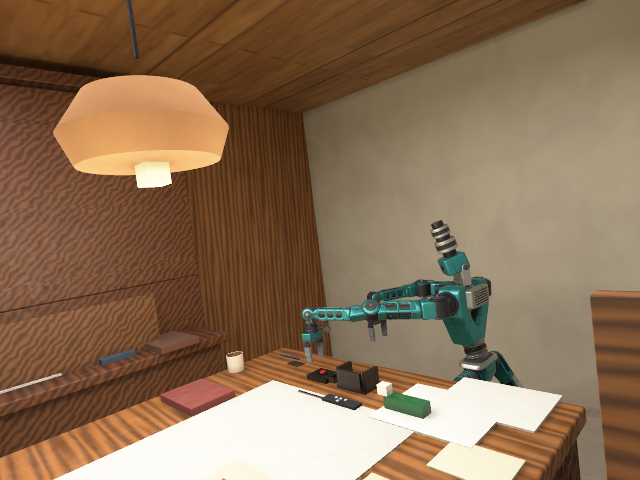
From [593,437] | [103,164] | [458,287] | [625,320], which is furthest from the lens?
[593,437]

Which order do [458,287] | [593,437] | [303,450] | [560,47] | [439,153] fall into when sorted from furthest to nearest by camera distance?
[439,153] > [560,47] > [593,437] > [458,287] > [303,450]

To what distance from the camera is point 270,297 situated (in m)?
4.077

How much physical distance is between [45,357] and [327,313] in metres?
1.519

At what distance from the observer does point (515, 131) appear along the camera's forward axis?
9.930ft

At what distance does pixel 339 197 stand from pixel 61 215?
98.76 inches

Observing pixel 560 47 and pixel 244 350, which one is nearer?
pixel 560 47

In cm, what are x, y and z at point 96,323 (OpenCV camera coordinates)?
(-126.7, 47.3, 238.5)

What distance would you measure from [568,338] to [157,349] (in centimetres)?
273.0

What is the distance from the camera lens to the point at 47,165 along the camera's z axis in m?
2.458

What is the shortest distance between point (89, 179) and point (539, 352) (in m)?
3.307

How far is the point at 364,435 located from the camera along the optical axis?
1.436 metres

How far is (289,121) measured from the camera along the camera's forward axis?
4.376 metres

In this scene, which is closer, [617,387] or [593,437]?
[617,387]

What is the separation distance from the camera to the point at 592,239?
2.771 m

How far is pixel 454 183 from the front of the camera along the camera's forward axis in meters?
3.399

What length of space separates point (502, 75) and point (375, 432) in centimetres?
269.4

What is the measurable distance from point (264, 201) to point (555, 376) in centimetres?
282.2

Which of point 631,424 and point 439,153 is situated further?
point 439,153

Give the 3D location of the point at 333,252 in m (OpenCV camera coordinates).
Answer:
(0.142, 0.132, 4.438)

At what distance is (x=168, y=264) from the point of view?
2940 mm

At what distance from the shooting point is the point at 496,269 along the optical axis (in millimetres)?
3242

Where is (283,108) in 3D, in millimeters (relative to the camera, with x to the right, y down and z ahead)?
(-368, -1325, 4239)
